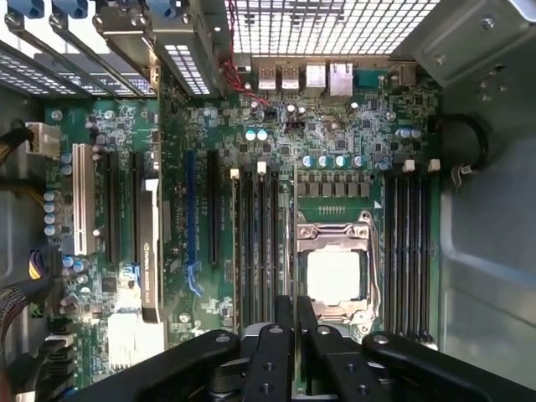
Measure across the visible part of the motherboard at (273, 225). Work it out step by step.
Actual span ≈ 31.7 cm
Edge pixels: (45, 231), (438, 221)
Apparent span = √((438 − 45)² + (231 − 221)²) = 393 px
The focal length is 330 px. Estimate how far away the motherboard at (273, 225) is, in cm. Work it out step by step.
Distance from the camera = focal length × actual span / apparent span = 330 × 31.7 / 393 = 26.6 cm
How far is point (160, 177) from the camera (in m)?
0.196
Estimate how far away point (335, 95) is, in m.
0.241
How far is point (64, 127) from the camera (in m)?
0.263
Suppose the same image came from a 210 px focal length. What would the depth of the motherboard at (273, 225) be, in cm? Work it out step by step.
Distance from the camera = focal length × actual span / apparent span = 210 × 31.7 / 393 = 16.9 cm
